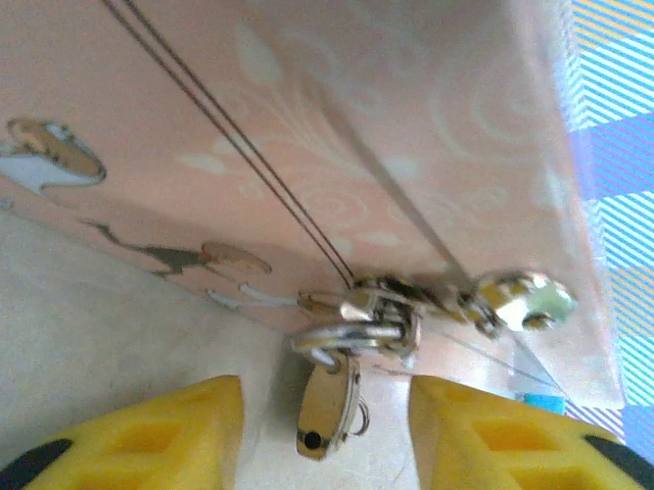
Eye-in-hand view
> What distance is there between the surface at column 109, row 190 and the surface at column 532, row 466?
7.6cm.
> Give me the depth of the surface at column 330, row 197.
5.9cm.
> Of the surface at column 292, row 213 and the surface at column 126, row 299, which sits deeper in the scene?
The surface at column 126, row 299.
> For the log: distance between the surface at column 126, row 299 and the surface at column 330, row 197?
5.5cm.
> What's the distance from my viewpoint to the surface at column 49, row 194?
6.6cm.
